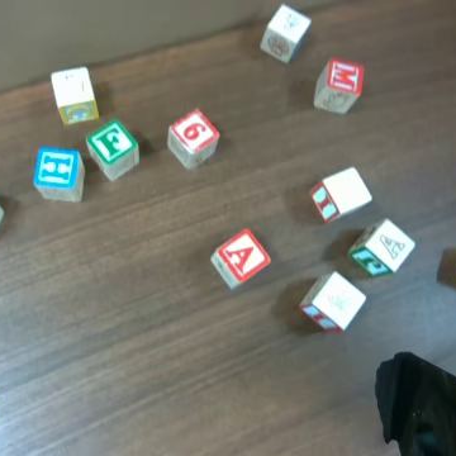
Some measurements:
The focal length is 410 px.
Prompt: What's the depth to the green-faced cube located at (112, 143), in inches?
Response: 12.3

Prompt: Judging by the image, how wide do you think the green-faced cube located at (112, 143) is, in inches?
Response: 1.3

